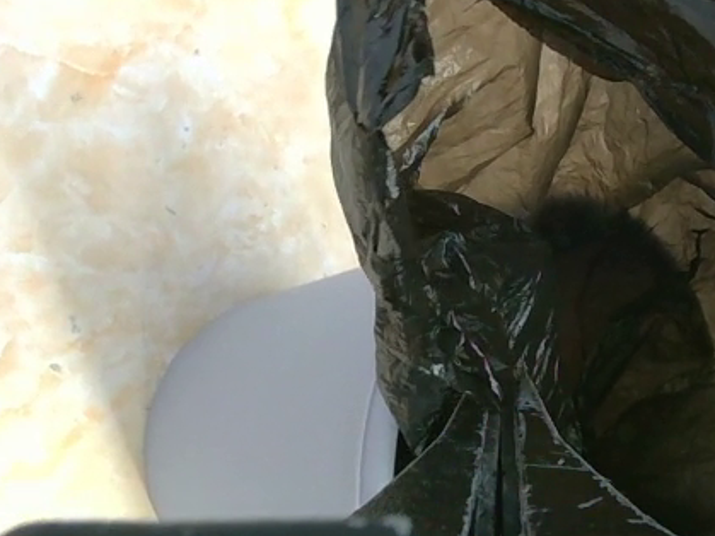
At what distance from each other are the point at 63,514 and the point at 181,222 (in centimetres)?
18.4

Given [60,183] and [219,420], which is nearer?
[219,420]

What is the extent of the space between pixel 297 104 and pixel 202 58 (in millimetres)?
74

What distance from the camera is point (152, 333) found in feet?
1.595

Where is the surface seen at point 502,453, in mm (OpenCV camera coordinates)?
(20, 26, 99)

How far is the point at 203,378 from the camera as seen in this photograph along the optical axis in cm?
44.0

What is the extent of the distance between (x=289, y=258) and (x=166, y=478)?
17.0 cm

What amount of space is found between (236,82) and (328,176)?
9.2 cm

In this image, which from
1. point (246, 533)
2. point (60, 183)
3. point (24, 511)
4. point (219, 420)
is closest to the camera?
point (246, 533)

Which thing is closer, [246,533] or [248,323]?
[246,533]

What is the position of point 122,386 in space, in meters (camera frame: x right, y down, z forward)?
(-0.137, 0.071, 0.472)

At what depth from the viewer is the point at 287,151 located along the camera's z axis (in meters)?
0.556

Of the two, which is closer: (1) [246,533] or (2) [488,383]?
(1) [246,533]

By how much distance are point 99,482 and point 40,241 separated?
14.2 centimetres

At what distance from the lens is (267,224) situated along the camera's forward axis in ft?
1.770

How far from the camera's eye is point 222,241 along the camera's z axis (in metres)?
0.519

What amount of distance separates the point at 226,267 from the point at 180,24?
162 millimetres

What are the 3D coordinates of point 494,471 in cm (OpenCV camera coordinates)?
(1.8, 2.6, 9.3)

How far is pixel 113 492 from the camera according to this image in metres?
0.463

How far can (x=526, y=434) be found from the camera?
104mm

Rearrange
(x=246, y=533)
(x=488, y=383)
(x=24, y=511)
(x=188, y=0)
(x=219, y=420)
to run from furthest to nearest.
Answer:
1. (x=188, y=0)
2. (x=24, y=511)
3. (x=219, y=420)
4. (x=488, y=383)
5. (x=246, y=533)

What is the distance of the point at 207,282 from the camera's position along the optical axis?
510 mm

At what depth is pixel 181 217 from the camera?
505 millimetres
